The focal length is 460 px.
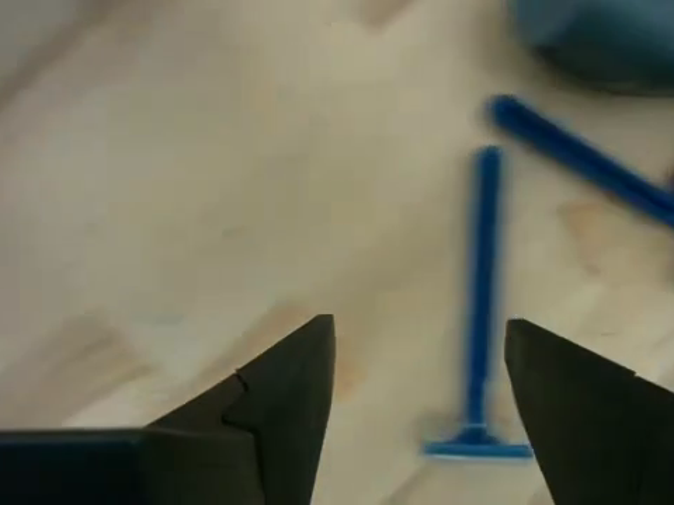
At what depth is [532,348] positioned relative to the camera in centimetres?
8.7

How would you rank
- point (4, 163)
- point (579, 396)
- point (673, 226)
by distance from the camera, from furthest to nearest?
point (673, 226) > point (4, 163) > point (579, 396)

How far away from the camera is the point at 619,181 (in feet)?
0.56

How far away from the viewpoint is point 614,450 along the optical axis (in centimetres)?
6.2

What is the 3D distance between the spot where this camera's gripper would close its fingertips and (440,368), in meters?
0.08

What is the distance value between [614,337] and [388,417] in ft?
0.35

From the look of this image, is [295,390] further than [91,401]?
No

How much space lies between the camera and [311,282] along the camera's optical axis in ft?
0.55

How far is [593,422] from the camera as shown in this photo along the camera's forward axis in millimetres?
67

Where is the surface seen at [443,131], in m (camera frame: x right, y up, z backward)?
(0.039, 0.045, -0.165)

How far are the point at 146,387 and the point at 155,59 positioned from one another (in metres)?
0.11

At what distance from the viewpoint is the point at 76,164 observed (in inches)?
5.96

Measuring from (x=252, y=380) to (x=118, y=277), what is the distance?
104 millimetres

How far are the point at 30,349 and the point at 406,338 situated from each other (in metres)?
0.13

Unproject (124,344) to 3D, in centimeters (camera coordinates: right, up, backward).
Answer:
(-7.2, -3.2, -16.2)

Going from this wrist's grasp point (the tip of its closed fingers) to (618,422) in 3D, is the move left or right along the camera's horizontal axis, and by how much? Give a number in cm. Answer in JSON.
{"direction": "right", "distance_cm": 1.9}

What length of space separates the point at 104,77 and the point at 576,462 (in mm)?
162

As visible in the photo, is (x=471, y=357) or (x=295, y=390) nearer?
(x=295, y=390)

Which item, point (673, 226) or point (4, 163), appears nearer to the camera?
point (4, 163)

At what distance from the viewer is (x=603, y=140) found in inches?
6.83

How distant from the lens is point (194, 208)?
6.22 inches

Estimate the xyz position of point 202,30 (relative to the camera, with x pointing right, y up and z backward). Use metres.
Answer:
(-0.042, 0.071, -0.149)

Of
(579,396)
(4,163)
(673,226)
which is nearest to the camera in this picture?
(579,396)

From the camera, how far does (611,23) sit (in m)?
0.13

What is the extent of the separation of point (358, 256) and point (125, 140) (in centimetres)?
8.6

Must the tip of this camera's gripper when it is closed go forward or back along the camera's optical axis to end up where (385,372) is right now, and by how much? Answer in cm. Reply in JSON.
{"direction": "forward", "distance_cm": 6.9}

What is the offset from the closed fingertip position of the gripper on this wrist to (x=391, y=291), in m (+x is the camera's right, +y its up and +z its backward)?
(0.000, 0.005, -0.064)
